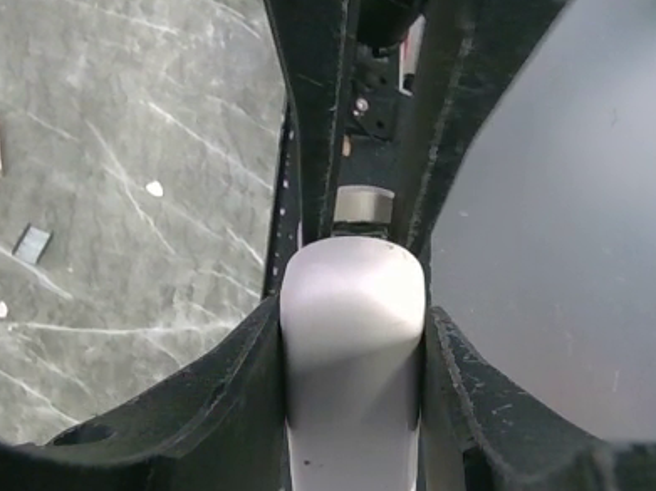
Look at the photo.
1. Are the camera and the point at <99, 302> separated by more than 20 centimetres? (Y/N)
Y
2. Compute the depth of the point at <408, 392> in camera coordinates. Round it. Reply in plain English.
The point at <408, 392> sits 13 centimetres from the camera.
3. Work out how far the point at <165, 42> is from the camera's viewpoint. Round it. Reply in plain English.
The point at <165, 42> is at a depth of 44 centimetres.
